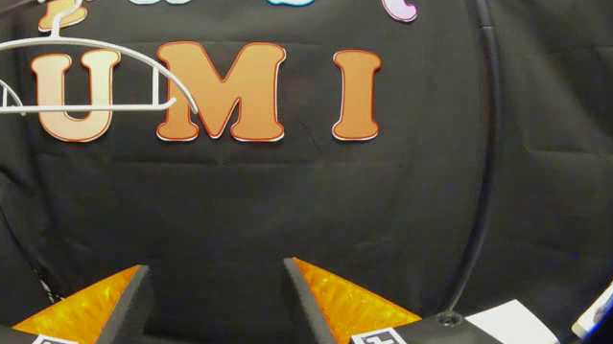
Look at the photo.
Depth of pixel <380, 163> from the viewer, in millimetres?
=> I'd say 1014 millimetres.
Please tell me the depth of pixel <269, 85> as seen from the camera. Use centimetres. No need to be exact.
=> Roughly 85 centimetres from the viewpoint.
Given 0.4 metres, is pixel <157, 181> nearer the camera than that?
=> No.
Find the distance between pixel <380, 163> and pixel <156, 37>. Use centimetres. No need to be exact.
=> Around 84 centimetres, point to point.
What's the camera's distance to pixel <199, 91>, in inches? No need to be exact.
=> I'd estimate 32 inches.
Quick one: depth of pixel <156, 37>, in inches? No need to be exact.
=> The camera is 29 inches from pixel <156, 37>.
